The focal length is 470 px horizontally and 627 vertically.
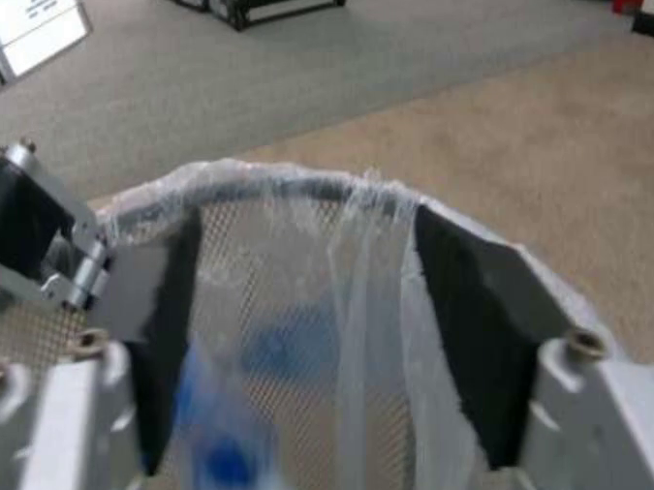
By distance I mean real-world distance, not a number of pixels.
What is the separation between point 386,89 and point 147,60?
79.0 centimetres

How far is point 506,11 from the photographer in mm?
1771

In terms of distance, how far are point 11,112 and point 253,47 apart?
29.45 inches

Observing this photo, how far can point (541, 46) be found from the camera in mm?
1482

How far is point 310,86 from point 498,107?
476 millimetres

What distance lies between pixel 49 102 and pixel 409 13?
4.157 ft

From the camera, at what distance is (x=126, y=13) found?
1.927m

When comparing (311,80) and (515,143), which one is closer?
(515,143)

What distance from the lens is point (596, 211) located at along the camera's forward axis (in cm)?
86.0

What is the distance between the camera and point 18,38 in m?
0.169

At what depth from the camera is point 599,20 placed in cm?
164.6

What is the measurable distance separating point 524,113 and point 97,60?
4.278ft

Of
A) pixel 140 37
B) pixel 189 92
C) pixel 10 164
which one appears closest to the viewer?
pixel 10 164

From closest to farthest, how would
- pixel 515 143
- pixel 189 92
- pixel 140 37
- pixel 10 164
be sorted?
pixel 10 164
pixel 515 143
pixel 189 92
pixel 140 37

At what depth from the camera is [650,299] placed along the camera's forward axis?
0.704 meters

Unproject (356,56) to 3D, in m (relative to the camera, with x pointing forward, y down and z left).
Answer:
(1.459, -0.435, -0.084)

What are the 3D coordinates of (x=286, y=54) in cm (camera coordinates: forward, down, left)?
(148.9, -45.6, 13.3)

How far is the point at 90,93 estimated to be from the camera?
51.60 inches

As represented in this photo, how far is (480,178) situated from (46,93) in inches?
47.89

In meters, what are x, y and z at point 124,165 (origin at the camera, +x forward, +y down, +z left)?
(1.010, -0.135, 0.456)

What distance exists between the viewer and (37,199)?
167 millimetres

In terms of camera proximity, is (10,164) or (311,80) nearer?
(10,164)
